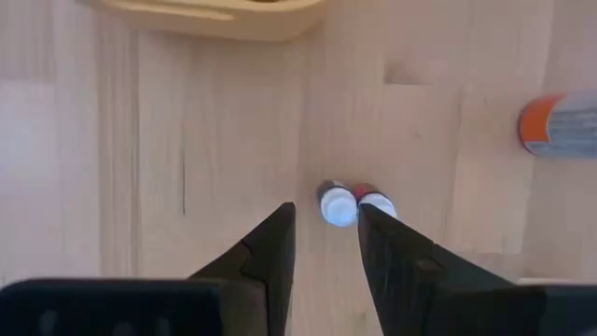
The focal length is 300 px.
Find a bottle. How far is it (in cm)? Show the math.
Location: (339, 208)
Edge pixels: (320, 207), (354, 199)
Apparent span = sqrt((354 - 320)^2 + (207 - 199)^2) = 35 px
Physical span ≈ 1.7 cm
Distance = focal length * physical span / apparent span = 300 * 1.7 / 35 = 14.6 cm
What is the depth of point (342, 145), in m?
0.167
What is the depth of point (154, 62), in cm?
16.5
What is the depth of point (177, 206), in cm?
17.0
